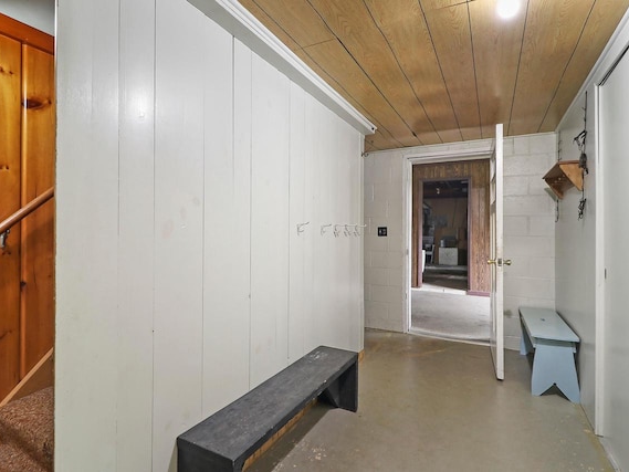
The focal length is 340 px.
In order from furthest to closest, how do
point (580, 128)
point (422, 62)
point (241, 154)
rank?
point (580, 128) > point (422, 62) > point (241, 154)

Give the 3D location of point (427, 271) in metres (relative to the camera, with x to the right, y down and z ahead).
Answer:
(3.13, 0.98, 9.38)

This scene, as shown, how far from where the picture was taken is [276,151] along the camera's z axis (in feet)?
6.63

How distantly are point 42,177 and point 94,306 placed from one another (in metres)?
1.20

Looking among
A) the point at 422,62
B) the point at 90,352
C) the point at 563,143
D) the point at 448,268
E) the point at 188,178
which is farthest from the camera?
the point at 448,268

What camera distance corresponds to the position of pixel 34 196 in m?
1.79

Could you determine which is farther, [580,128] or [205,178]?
[580,128]

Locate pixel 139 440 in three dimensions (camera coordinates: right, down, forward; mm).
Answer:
(-642, 751, 1231)

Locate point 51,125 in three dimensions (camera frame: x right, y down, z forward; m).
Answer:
(-1.47, -0.62, 1.87)

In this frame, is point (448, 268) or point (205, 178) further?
point (448, 268)

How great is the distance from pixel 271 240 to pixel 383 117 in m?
1.75

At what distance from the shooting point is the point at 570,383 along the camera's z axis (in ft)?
8.22

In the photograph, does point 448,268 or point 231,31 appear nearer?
point 231,31

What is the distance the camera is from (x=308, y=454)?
6.18 feet

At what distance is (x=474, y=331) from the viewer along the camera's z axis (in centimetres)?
420

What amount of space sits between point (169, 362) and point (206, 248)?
0.49m

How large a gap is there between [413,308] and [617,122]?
3.98 metres

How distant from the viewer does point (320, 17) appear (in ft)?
5.28

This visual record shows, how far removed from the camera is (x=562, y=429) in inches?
84.0

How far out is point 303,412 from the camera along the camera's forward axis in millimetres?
2322

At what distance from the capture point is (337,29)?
1.71m

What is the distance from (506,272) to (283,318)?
2759 millimetres

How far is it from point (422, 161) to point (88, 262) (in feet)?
12.4
